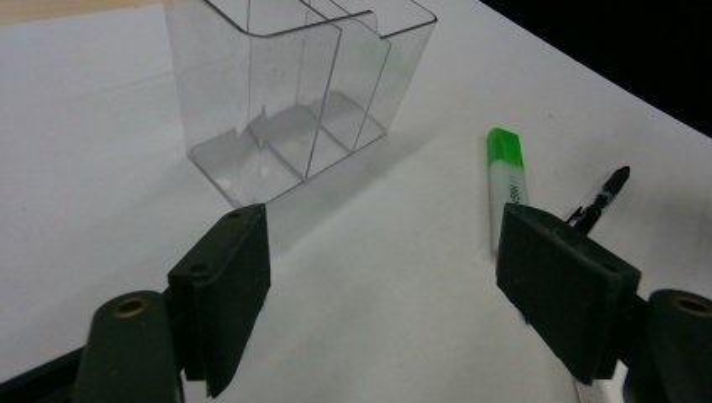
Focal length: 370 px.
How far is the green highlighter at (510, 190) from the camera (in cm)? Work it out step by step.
Physical size ≈ 2.4 cm
Opposite edges: (489, 191), (526, 190)
Size in the image = √((526 - 489)² + (191 - 190)²) = 37 px
Depth = focal length × physical size / size in the image = 370 × 2.4 / 37 = 24.0 cm
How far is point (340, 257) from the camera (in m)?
0.193
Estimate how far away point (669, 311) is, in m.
0.061
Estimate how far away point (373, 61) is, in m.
0.178
